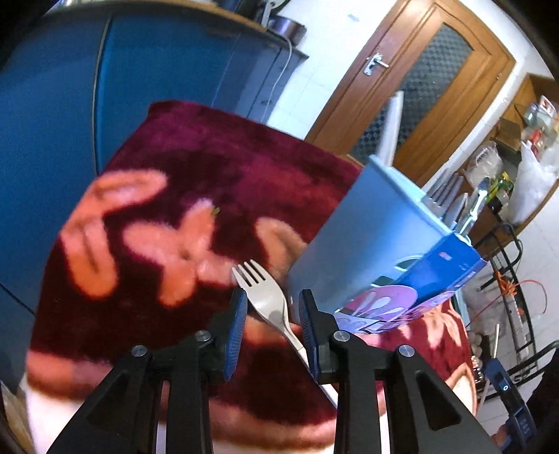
(1) The surface at (420, 218) and the surface at (274, 346): which is further from the camera?
Solution: surface at (274, 346)
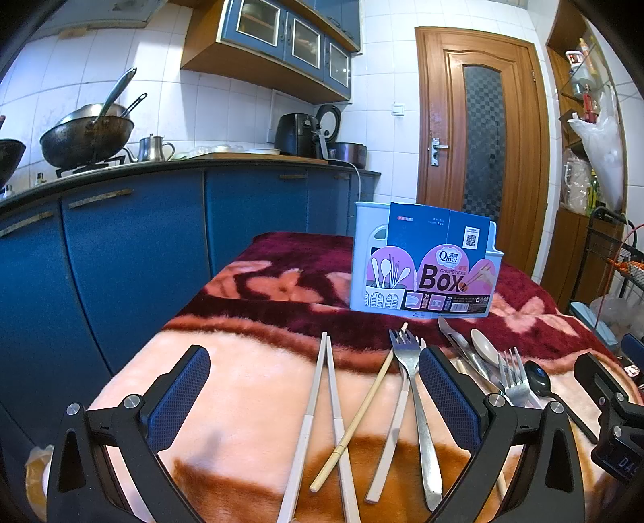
(2) The surface at (291, 182) and the surface at (346, 152): which is further from the camera?
Solution: surface at (346, 152)
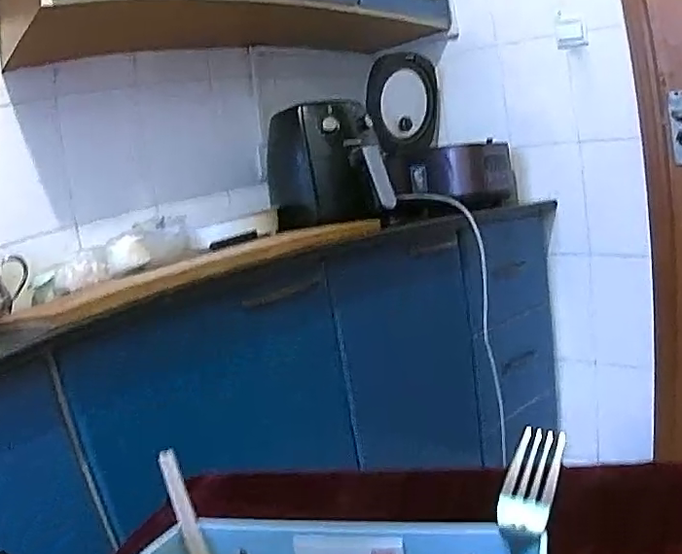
(3) The surface at (368, 167) and the surface at (249, 210): which is further from the camera?
Solution: surface at (249, 210)
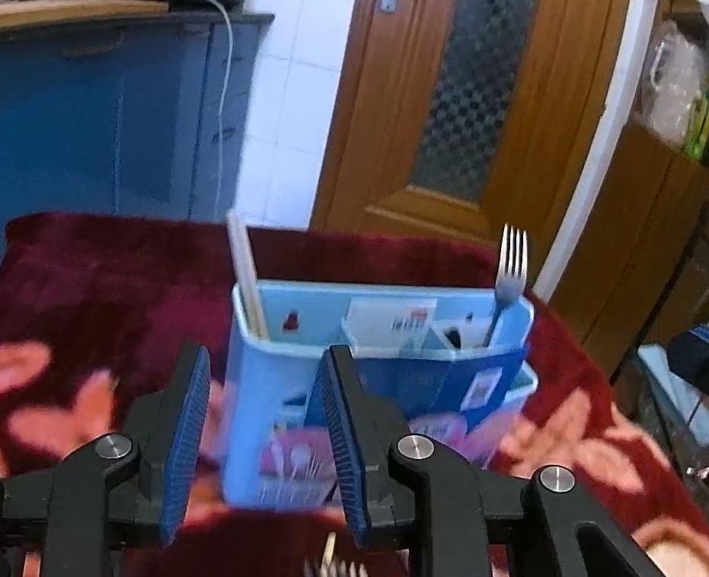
(4) The surface at (401, 227) and the surface at (481, 267): which is further from the camera?
Solution: surface at (401, 227)
